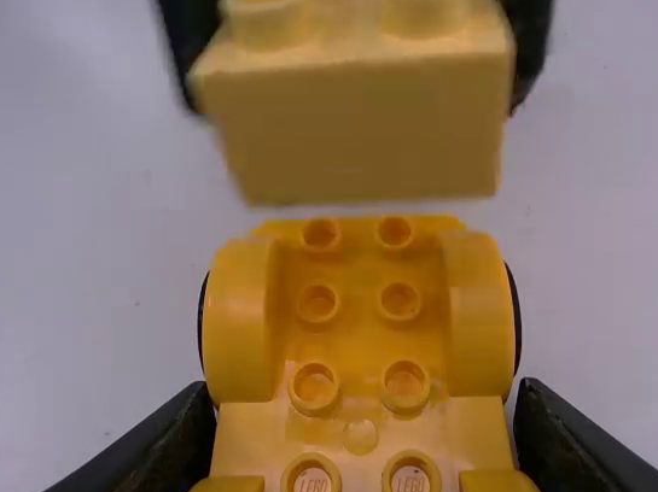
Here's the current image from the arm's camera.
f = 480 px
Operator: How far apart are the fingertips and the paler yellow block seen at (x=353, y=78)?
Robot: I'd put it at 2.7 inches.
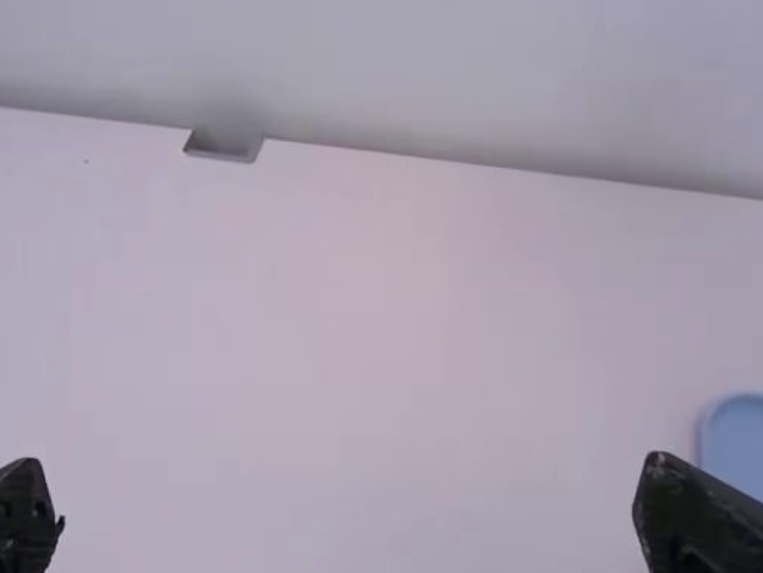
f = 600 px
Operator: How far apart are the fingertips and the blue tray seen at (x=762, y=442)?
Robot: I'd put it at 13.9 inches.
